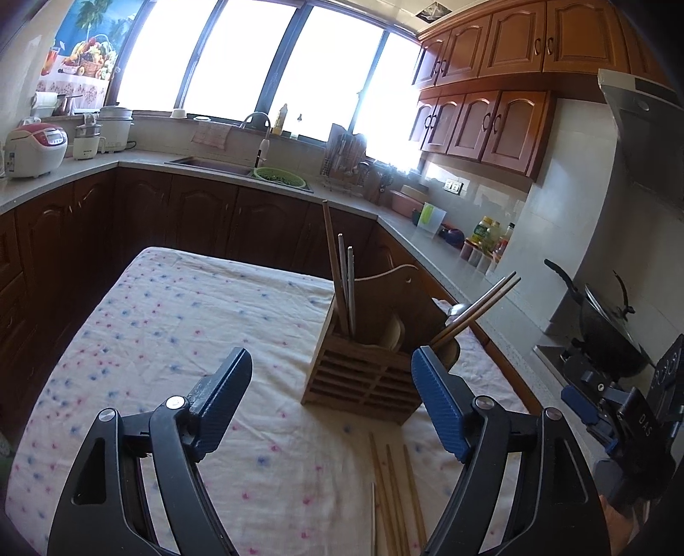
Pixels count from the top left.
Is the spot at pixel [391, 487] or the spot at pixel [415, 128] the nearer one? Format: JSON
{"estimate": "spot at pixel [391, 487]"}
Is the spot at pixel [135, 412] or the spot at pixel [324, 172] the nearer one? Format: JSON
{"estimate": "spot at pixel [135, 412]"}
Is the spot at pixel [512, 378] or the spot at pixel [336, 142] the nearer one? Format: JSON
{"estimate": "spot at pixel [512, 378]"}
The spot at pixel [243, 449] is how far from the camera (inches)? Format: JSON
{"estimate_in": 8.6}
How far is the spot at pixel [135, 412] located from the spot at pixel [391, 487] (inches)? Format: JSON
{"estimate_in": 11.3}
